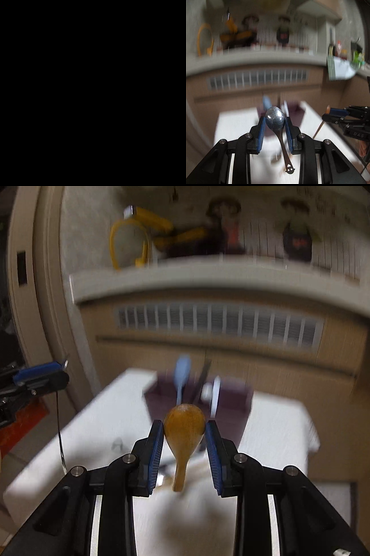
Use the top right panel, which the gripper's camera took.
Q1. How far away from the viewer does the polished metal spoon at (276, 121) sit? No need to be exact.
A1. 11 cm.

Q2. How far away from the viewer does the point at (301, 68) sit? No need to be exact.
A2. 49 cm.

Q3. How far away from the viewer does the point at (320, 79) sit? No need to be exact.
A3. 57 cm.

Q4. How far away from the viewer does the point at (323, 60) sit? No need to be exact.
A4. 49 cm.

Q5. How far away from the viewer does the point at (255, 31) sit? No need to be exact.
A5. 49 cm.

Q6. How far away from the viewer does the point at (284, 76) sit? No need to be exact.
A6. 48 cm.

